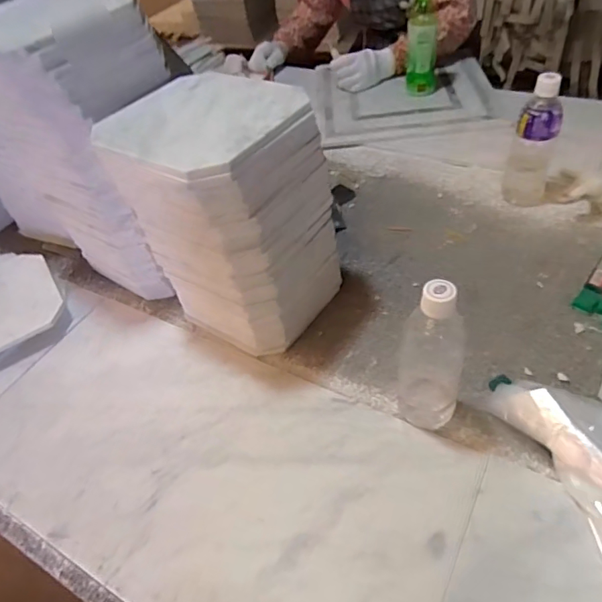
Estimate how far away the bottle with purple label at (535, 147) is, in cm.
77.0
